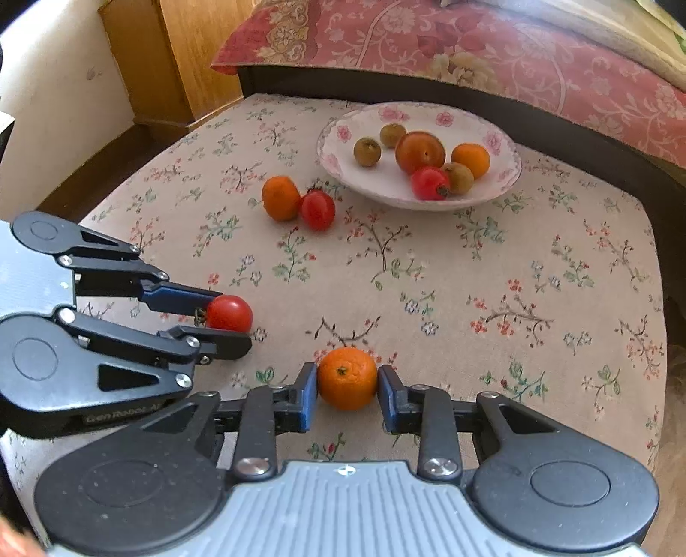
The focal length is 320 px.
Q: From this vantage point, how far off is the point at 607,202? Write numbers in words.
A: two hundred forty millimetres
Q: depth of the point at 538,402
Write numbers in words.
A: one hundred fifty-five millimetres
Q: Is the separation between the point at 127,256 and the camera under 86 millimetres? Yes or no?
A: no
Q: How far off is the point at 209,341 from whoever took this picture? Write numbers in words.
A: one hundred fifty-two millimetres
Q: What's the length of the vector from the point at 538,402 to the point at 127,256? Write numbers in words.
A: two hundred fifty-five millimetres
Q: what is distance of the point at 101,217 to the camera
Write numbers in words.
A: two hundred ninety-one millimetres
